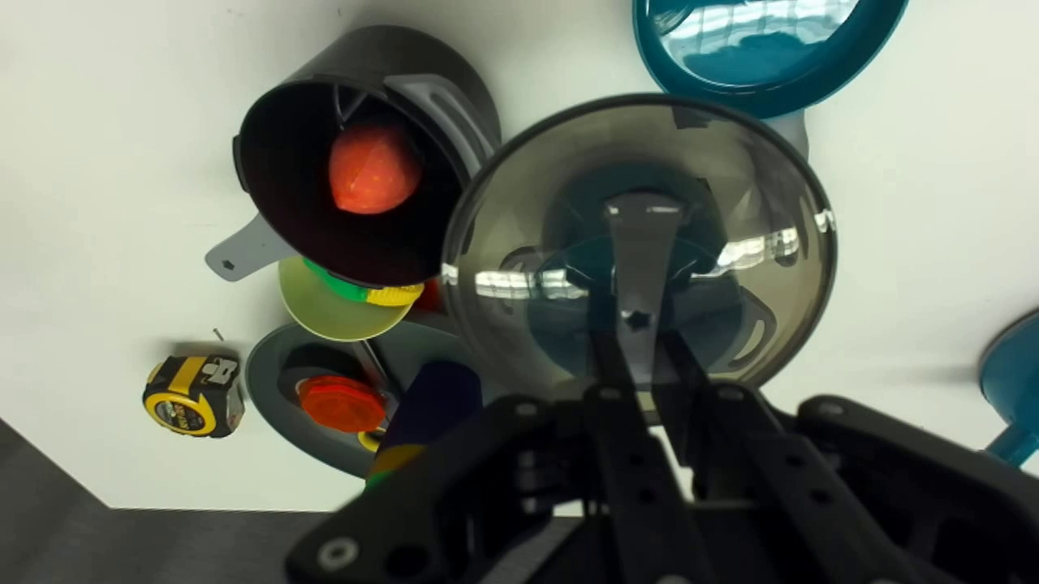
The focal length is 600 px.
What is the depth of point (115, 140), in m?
0.38
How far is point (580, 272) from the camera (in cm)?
17.1
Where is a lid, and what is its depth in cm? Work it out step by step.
Location: (644, 213)
Edges: (445, 258), (832, 229)
Size in pixels = sqrt((832 - 445)**2 + (258 - 229)**2) = 388 px
Real size ~ 10.8 cm
Distance from the camera = focal length * real size / size in pixels = 600 * 10.8 / 388 = 16.7 cm
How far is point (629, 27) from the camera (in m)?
0.29
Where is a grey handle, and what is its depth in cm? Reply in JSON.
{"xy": [254, 248], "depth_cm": 32.8}
